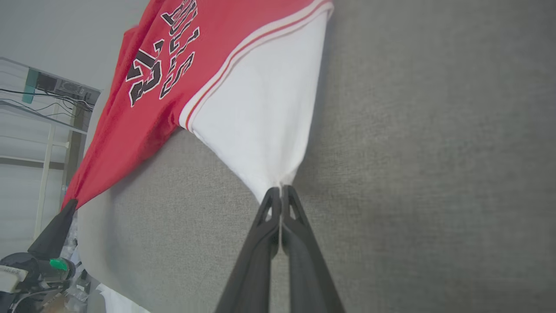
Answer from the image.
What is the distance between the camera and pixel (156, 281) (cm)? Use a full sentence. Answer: Seen from the camera, pixel (156, 281) lies at a depth of 22.3 cm.
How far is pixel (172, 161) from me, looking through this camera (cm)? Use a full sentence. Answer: Measured from the camera, pixel (172, 161) is 22.3 cm away.
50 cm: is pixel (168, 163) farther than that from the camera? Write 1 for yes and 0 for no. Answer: 0
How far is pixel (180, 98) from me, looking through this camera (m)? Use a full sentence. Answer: The z-distance from the camera to pixel (180, 98) is 0.202 m.
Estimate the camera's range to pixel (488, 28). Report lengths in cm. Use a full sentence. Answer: The depth of pixel (488, 28) is 9.5 cm.
